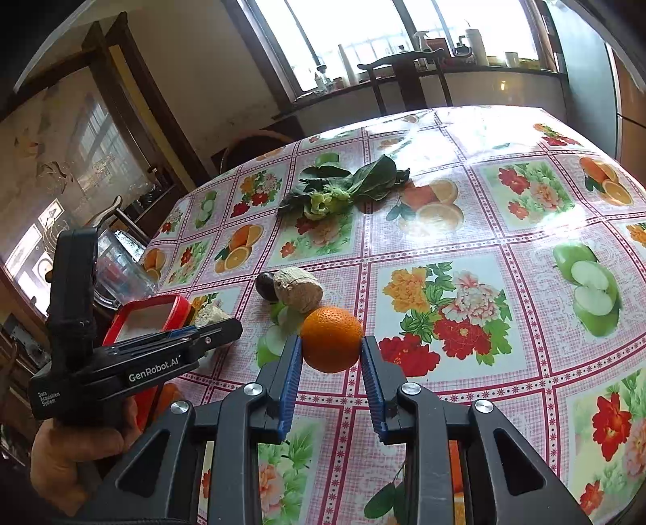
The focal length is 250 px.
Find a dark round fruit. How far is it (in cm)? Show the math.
Location: (265, 279)
Opposite edges: (262, 272), (268, 300)
Size in pixels = √((268 - 262)² + (300 - 272)²) = 29 px
Actual size ≈ 2.6 cm
Distance from the camera = focal length × actual size / size in pixels = 250 × 2.6 / 29 = 22.4 cm
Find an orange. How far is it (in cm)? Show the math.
Location: (330, 332)
Opposite edges: (324, 372), (336, 307)
Size in pixels = √((336 - 324)² + (372 - 307)²) = 66 px
Actual size ≈ 3.4 cm
Distance from the camera = focal length × actual size / size in pixels = 250 × 3.4 / 66 = 12.9 cm
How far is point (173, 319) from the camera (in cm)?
23.0
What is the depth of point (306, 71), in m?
1.21
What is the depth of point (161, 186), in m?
1.26
